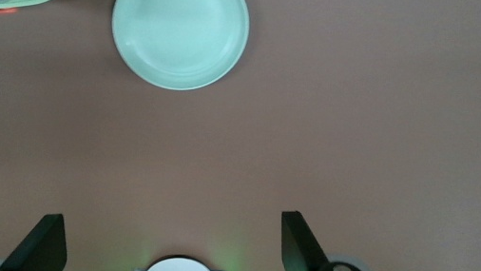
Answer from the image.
the pale green plate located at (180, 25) camera range (m): 0.56
wrist cam up-down from the tool axis to the pale green plate (m; use signs: + is up): +0.09
